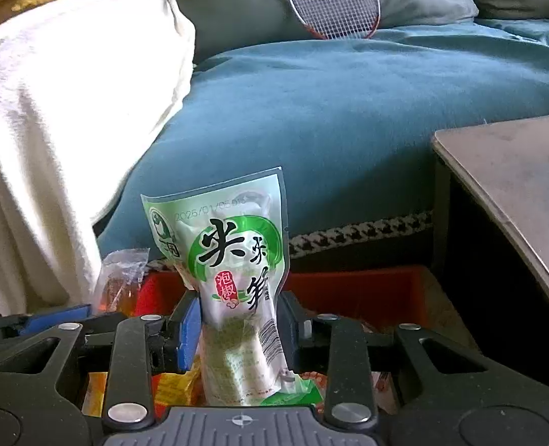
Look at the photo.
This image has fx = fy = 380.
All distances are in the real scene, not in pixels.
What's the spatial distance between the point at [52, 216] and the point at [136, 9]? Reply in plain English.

roughly 36.5 centimeters

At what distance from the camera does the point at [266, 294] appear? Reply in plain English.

13.7 centimeters.

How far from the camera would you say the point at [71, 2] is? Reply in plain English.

41.9 centimeters, roughly.

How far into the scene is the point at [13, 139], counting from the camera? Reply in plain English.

It's about 30.8 centimeters away.

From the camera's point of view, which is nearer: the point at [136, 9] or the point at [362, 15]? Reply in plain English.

The point at [136, 9].

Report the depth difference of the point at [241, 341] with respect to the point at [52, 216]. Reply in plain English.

Estimated -21.7 centimeters.

